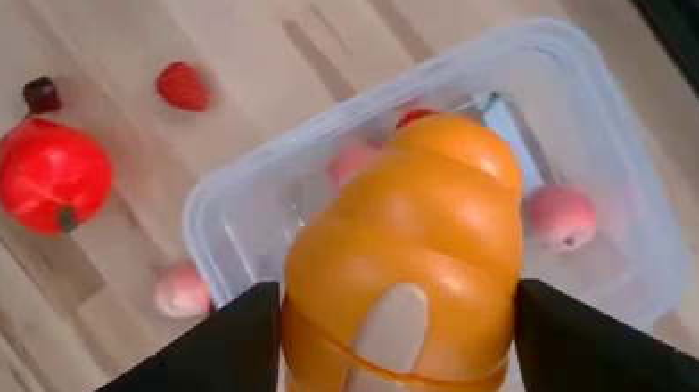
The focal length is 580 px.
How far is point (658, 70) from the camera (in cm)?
27.1
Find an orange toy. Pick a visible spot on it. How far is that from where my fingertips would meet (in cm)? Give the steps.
Where the fingertips would meet: at (407, 303), depth ≈ 10.9 cm
Orange toy: at (403, 259), depth ≈ 9.0 cm
Forward = object depth - fingertip depth = 9.0 - 10.9 = -1.9 cm
Right of the fingertips ≈ -0.2 cm
Down from the fingertips ≈ -1.0 cm
Total distance = √(forward² + right² + down²) = √((-1.9)² + (-0.2)² + (-1.0)²) = 2.2 cm
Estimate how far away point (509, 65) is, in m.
0.28
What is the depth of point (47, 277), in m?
0.36
